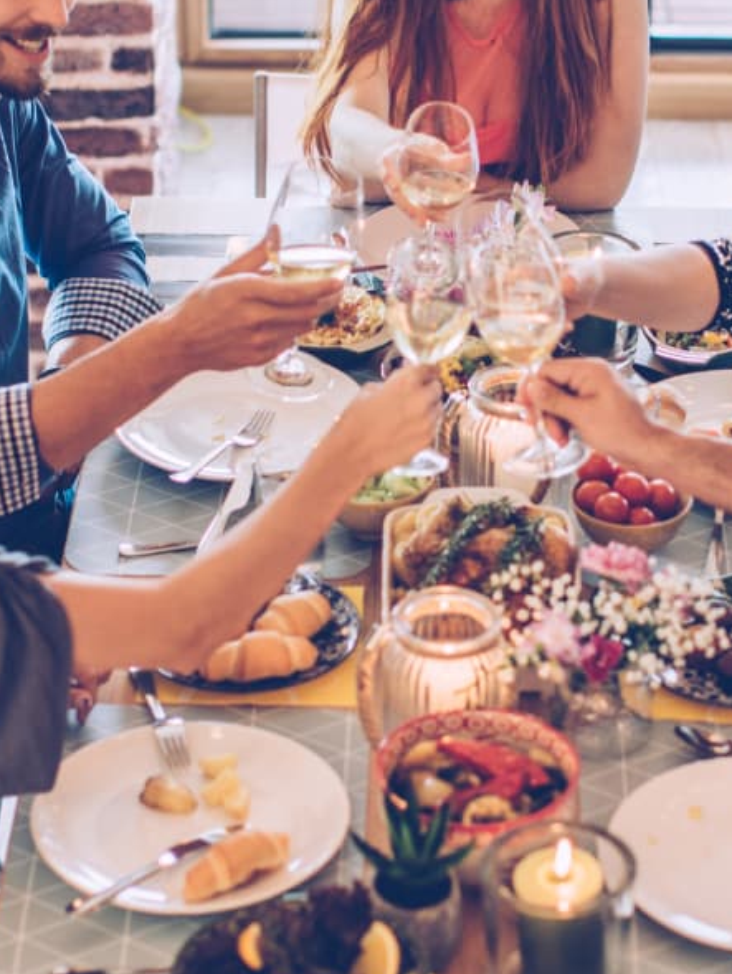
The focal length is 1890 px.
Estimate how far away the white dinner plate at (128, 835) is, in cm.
147.9
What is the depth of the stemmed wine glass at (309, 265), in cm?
204.5
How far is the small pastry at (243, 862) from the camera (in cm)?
139.7
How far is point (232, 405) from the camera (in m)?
2.156
